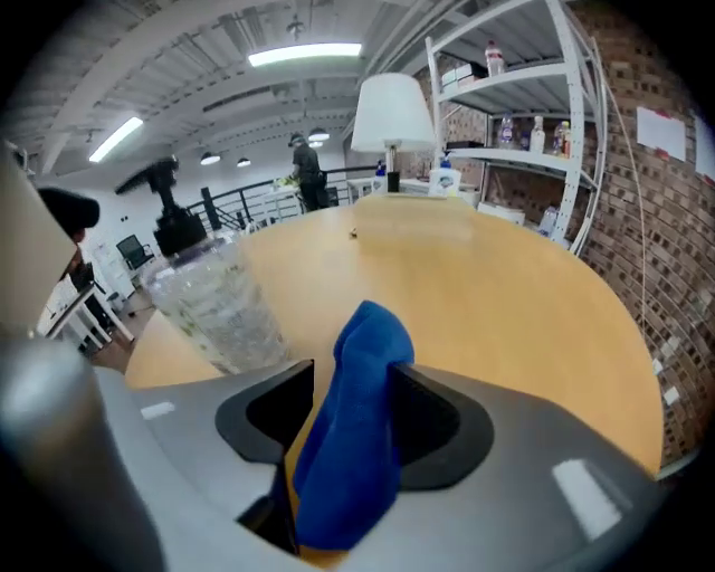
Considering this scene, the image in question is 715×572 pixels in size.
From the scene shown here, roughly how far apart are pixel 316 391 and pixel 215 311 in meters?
0.094

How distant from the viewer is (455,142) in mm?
839

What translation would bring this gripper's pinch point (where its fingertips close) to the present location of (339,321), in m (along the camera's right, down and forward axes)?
(-0.010, -0.011, 0.071)

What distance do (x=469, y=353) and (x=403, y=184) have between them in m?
1.971

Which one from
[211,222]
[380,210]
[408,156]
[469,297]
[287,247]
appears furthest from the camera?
[211,222]

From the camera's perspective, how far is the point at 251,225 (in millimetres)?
2232

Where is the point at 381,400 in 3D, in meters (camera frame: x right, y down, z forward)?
(0.014, 0.063, 0.078)

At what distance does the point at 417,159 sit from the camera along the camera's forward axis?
2064 millimetres

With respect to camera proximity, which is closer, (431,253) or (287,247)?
(431,253)

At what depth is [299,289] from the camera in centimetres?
23.0

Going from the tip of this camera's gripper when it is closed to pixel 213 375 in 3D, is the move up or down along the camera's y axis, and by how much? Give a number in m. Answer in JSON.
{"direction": "down", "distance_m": 0.038}

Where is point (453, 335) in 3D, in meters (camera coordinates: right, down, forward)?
(0.095, 0.052, 0.146)

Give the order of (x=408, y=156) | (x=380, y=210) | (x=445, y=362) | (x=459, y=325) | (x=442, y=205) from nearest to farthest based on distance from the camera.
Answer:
(x=445, y=362) < (x=459, y=325) < (x=442, y=205) < (x=380, y=210) < (x=408, y=156)

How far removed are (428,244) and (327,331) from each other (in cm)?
24.3

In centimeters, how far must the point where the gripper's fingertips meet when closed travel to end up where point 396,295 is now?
11.6

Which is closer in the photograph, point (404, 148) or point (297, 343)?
point (297, 343)

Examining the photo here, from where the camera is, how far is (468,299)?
0.181 meters

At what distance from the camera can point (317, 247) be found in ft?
1.128

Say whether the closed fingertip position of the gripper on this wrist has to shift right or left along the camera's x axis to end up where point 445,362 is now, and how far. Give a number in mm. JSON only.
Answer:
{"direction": "right", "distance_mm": 84}

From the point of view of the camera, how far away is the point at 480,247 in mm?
288

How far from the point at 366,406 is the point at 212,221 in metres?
4.137

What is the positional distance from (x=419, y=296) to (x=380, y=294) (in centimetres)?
4.8

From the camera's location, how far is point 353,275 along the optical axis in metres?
0.246

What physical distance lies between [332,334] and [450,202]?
29.7cm

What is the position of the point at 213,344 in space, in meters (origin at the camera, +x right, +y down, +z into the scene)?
(-0.088, 0.039, 0.083)

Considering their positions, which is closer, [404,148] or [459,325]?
[459,325]

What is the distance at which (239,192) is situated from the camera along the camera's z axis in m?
2.601
